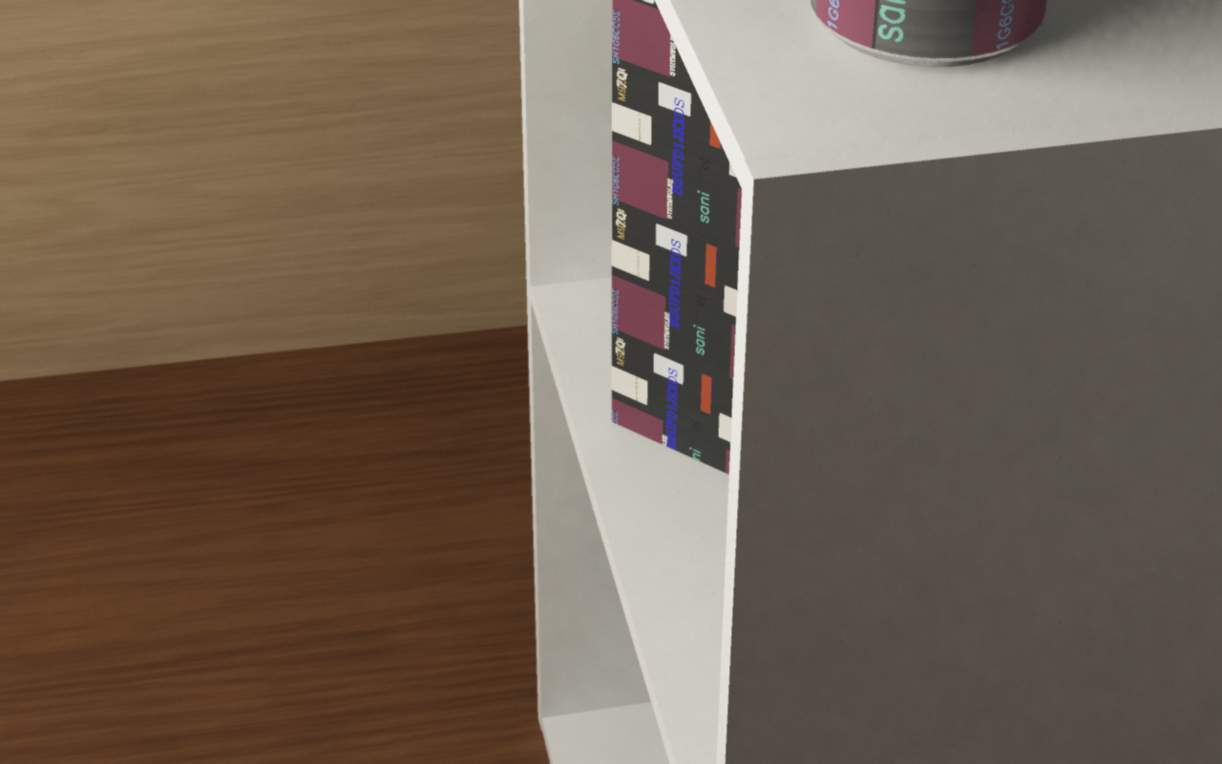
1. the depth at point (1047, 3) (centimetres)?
Close to 62.9 cm.
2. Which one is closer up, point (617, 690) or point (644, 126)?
Point (644, 126) is the nearer one.
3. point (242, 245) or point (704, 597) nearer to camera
The nearer one is point (704, 597).
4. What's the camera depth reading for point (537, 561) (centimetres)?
It's 111.4 cm away.
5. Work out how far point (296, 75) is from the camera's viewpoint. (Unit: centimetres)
Around 133.7 cm.
